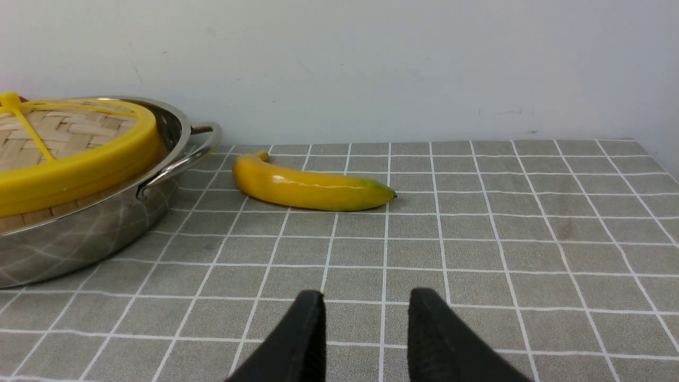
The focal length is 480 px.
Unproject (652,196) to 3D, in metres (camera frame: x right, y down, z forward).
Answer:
(0.291, -0.003, 0.464)

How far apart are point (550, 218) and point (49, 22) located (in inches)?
22.57

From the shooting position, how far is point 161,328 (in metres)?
0.343

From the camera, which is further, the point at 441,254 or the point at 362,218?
the point at 362,218

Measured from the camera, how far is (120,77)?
0.576 m

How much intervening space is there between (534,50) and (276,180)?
31.9 cm

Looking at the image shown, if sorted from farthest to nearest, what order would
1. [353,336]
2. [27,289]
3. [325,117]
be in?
[325,117] → [27,289] → [353,336]

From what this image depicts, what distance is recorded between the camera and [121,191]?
36.7cm

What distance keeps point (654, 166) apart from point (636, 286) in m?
0.225

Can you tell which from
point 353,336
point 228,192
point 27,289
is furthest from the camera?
point 228,192

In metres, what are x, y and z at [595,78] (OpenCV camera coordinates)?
(0.279, -0.137, 0.548)

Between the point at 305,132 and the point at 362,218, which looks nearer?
the point at 362,218

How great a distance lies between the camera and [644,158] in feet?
1.750

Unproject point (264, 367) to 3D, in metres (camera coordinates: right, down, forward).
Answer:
(-0.014, 0.028, 0.081)

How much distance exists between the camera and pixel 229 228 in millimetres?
446

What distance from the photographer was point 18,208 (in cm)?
34.3

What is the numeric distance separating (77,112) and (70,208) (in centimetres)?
14.6

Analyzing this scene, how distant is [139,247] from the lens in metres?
0.424

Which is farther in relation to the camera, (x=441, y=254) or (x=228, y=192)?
(x=228, y=192)

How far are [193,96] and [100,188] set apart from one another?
232mm

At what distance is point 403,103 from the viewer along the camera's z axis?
57.5cm

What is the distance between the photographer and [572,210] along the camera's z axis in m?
0.447

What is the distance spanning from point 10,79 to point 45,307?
1.197 feet
